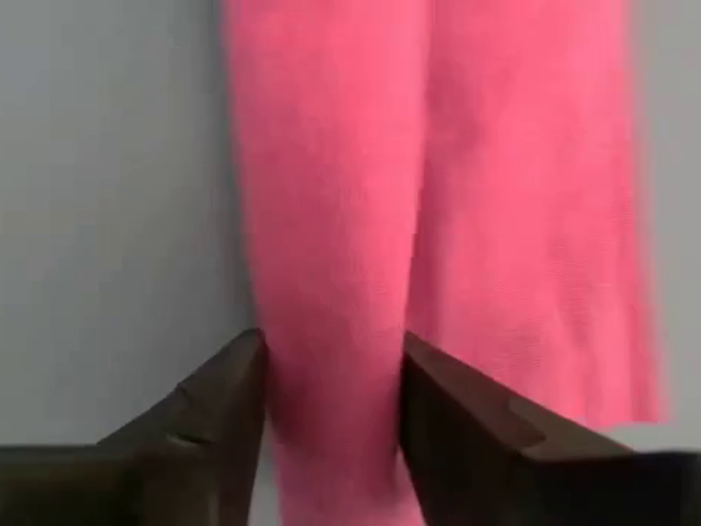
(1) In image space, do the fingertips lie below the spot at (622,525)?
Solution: No.
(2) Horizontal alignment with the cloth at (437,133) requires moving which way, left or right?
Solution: Right, judging by the image.
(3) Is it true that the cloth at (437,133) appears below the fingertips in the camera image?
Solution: No.
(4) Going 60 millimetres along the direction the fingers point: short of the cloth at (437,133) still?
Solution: No
